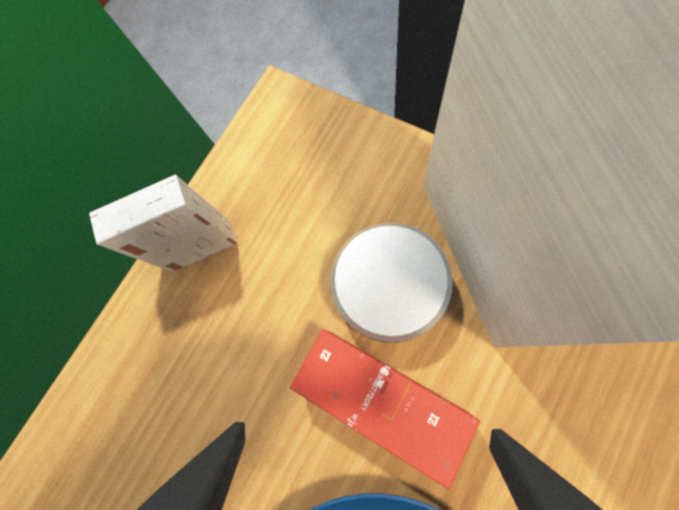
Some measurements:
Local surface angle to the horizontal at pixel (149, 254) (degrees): 90
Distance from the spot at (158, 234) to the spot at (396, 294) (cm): 16.6
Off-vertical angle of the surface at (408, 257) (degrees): 90
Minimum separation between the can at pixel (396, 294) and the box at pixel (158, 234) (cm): 9.0
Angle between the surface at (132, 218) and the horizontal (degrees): 0
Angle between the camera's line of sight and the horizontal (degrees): 74
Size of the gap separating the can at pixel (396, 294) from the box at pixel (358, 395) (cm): 1.0
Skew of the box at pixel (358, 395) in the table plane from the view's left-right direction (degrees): 30
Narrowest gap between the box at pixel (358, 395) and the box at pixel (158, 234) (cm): 10.9
